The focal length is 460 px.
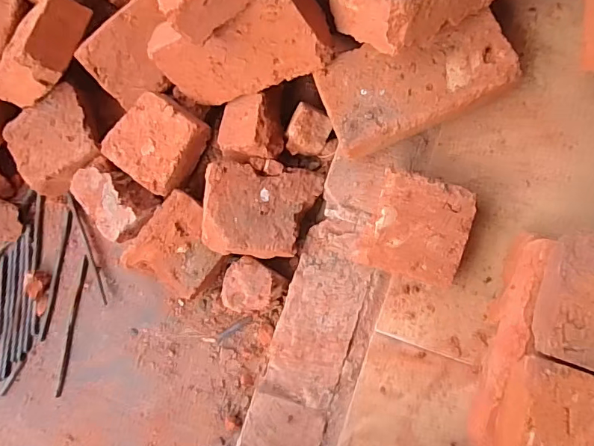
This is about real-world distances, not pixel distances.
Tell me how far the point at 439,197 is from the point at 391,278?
0.108 metres

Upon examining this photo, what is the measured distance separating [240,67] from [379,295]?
298 millimetres

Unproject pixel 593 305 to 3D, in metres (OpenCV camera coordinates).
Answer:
(0.225, 0.063, 0.342)

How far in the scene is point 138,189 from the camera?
594 mm

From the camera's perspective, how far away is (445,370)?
499 mm

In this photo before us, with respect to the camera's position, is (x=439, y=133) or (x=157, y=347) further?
(x=157, y=347)

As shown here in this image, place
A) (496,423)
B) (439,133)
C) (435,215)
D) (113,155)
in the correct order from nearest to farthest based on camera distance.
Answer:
(496,423), (435,215), (439,133), (113,155)

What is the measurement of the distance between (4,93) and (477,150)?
0.579 m

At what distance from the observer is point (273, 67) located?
500 mm

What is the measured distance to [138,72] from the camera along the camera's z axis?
578mm

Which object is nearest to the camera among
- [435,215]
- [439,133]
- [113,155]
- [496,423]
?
[496,423]

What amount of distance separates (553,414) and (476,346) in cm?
15.9

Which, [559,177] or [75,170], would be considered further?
[75,170]

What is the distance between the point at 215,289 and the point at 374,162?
0.257 meters

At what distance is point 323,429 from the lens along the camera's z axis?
1.676ft

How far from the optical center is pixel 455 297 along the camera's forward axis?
500 millimetres

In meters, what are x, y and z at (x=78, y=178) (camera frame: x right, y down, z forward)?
(-0.271, -0.055, 0.578)

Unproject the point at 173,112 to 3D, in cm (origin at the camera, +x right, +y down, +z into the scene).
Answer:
(-14.5, -13.0, 54.4)

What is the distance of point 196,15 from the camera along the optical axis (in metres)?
0.421

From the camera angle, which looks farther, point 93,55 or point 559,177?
point 93,55

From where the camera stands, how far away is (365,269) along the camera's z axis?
1.701ft

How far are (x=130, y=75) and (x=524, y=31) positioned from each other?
471mm

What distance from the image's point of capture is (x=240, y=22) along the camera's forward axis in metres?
0.454
